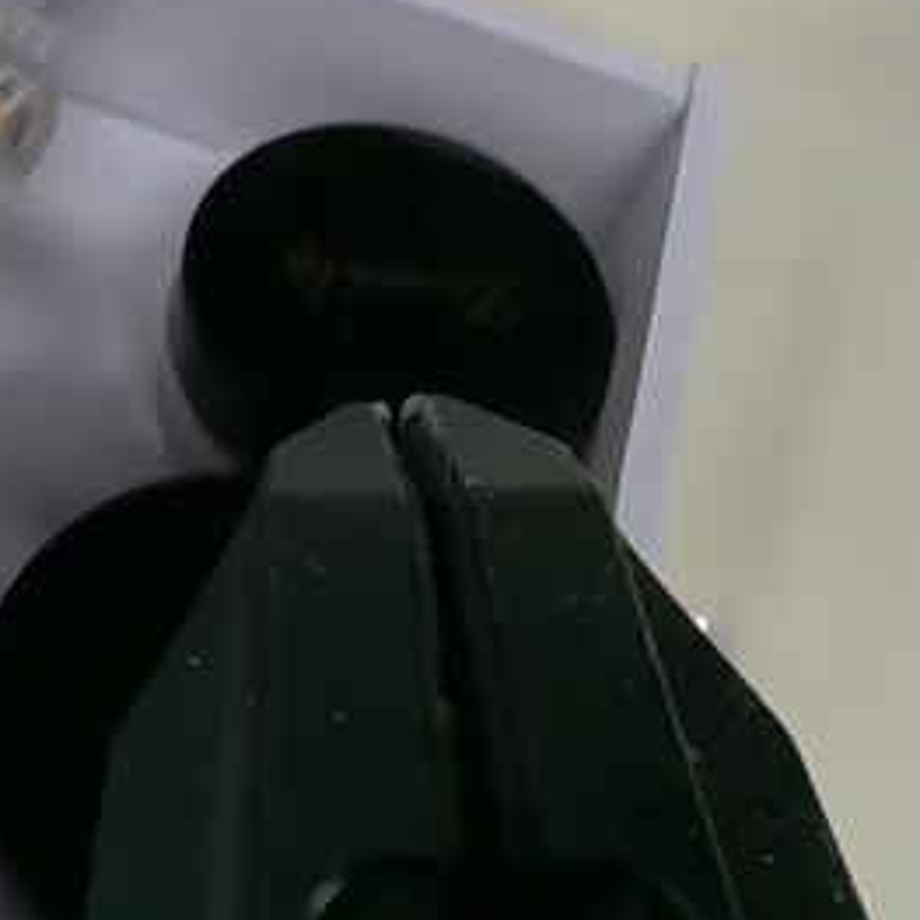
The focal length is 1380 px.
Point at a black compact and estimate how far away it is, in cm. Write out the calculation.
Position in the image: (365, 264)
Opposite edges: (174, 300), (604, 282)
Size in the image = sqrt((604 - 174)**2 + (300 - 282)**2) = 430 px
Real size ~ 5.1 cm
Distance from the camera = focal length * real size / size in the image = 1380 * 5.1 / 430 = 16.4 cm
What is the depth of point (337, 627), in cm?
6.5
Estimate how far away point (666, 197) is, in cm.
17.1
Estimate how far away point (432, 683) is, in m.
0.062
